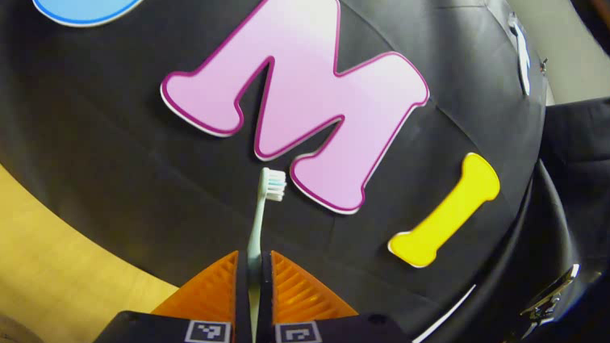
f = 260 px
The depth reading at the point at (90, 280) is 0.268 metres.
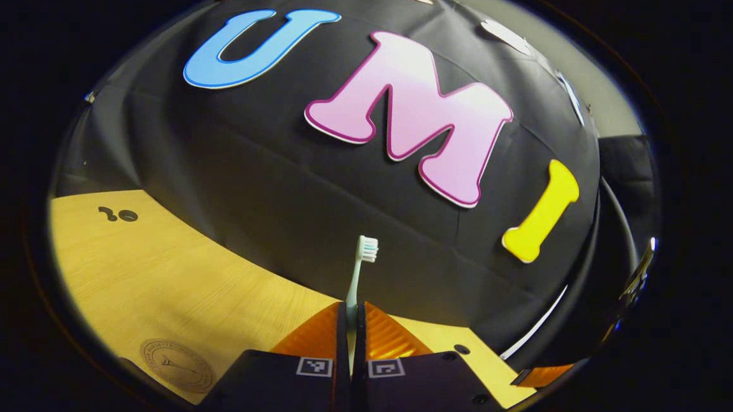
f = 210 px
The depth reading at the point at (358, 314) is 0.115 metres.
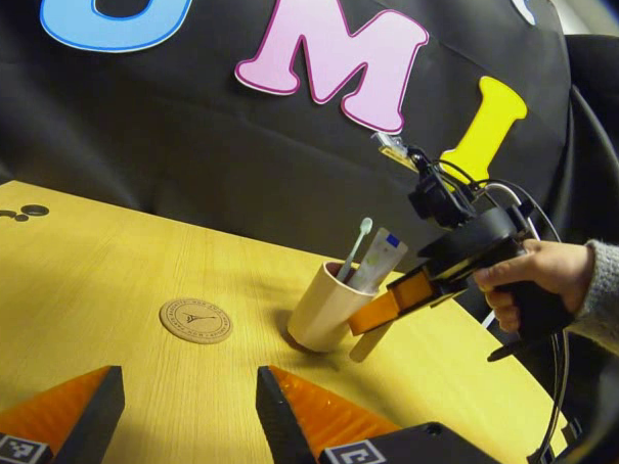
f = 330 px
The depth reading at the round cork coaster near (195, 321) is 0.354 metres.
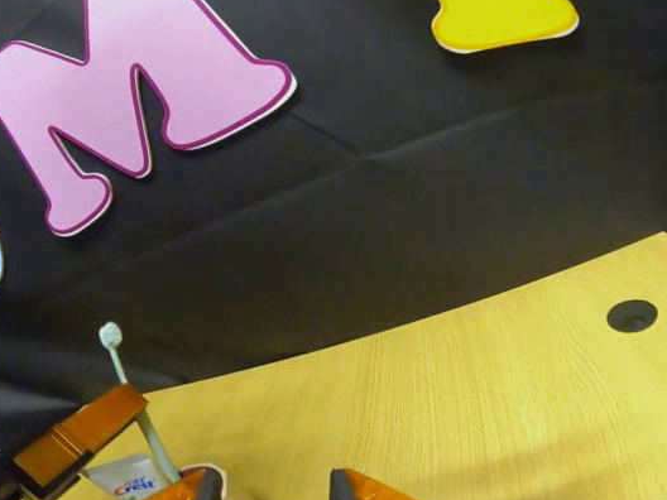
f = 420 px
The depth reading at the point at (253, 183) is 0.405 metres.
